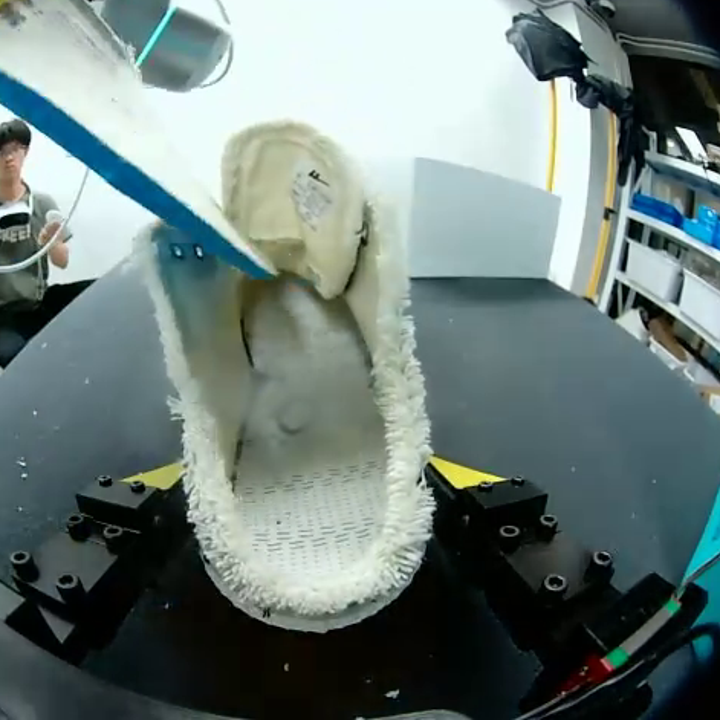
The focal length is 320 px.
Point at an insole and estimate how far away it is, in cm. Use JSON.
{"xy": [311, 497], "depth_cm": 10.9}
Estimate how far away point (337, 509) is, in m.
0.104
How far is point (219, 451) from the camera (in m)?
0.099
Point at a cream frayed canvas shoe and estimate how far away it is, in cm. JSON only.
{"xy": [294, 558], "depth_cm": 8.6}
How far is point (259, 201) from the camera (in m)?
0.147
